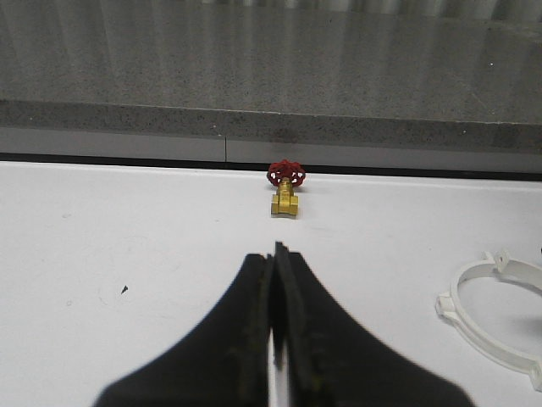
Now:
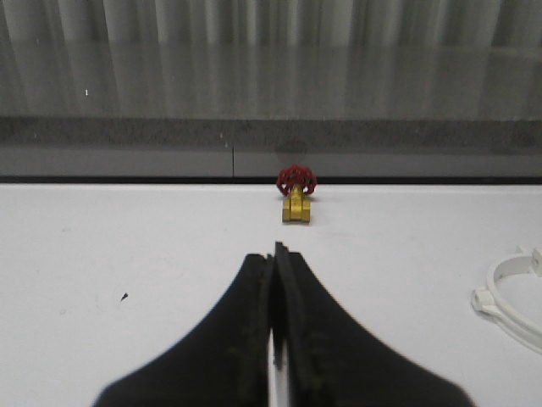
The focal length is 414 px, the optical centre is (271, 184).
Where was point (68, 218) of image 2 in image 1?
[67, 204]
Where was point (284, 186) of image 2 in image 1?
[273, 176]
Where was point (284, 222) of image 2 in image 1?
[272, 215]
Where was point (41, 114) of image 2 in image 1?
[37, 98]
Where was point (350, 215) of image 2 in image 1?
[334, 209]
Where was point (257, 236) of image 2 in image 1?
[248, 229]
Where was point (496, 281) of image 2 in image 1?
[460, 285]
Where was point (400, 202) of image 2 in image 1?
[383, 196]
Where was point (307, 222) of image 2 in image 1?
[294, 215]
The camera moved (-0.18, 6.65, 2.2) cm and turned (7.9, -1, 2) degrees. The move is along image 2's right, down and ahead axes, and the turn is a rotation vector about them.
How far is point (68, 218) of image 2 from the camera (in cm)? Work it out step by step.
Match in image 1: (67, 204)
Lens distortion: small
Without the rotation = (67, 204) rotated by (-7.9, 1, -2) degrees = (74, 269)
Shift in y = 269 - 218 = 51 px
Pixels from centre = 269 - 184 = 85 px
Depth = (focal length * move down - pixels from centre * move ahead) / shift = (414 * 6.65 - 85 * 2.2) / 51 = (2753.1 - 187) / 51 = 2566.1 / 51 = 50.3 cm
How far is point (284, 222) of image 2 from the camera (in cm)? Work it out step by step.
Match in image 1: (272, 215)
Lens distortion: small
Without the rotation = (272, 215) rotated by (-7.9, 1, -2) degrees = (281, 273)
Shift in y = 273 - 222 = 51 px
Pixels from centre = 273 - 184 = 89 px
Depth = (focal length * move down - pixels from centre * move ahead) / shift = (414 * 6.65 - 89 * 2.2) / 51 = (2753.1 - 195.8) / 51 = 2557.3 / 51 = 50.1 cm
